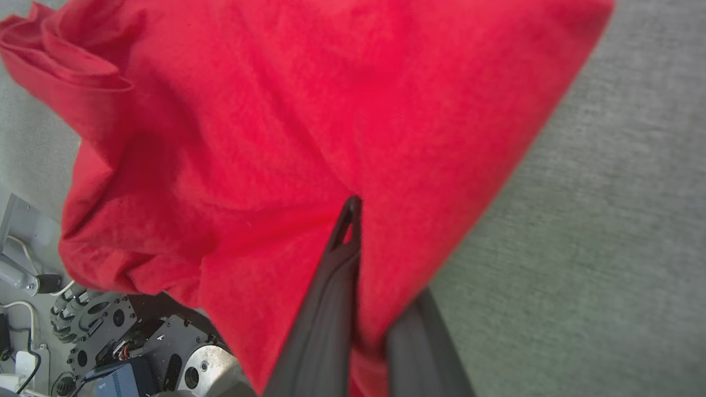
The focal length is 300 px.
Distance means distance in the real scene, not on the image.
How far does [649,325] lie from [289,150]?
151mm

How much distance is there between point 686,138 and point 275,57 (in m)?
0.160

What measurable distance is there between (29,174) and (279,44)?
24.7 cm

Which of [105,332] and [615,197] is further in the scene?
[105,332]

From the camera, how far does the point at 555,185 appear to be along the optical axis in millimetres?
106

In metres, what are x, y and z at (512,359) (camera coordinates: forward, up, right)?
(0.114, -0.062, 0.061)

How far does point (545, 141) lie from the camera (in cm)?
10.7

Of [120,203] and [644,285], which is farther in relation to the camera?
[120,203]

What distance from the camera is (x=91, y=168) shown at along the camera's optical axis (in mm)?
168

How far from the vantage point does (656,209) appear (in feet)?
0.314

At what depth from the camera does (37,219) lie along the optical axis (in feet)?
2.461

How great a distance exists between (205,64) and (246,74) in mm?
29

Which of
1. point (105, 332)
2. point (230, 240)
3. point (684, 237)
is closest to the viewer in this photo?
point (684, 237)

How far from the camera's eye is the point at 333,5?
11.7 cm

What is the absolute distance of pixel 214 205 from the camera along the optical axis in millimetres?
154

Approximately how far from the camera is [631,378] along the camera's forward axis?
0.100 m

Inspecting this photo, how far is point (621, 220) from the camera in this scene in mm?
99

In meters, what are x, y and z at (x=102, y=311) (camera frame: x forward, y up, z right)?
(0.447, -0.166, -0.368)

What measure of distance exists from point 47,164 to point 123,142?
11.4 cm

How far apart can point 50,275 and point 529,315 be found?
3.156 ft

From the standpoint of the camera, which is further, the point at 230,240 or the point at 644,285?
the point at 230,240

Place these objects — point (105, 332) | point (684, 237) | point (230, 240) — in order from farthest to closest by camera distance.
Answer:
point (105, 332), point (230, 240), point (684, 237)

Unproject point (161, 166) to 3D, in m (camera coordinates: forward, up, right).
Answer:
(0.167, 0.018, -0.105)
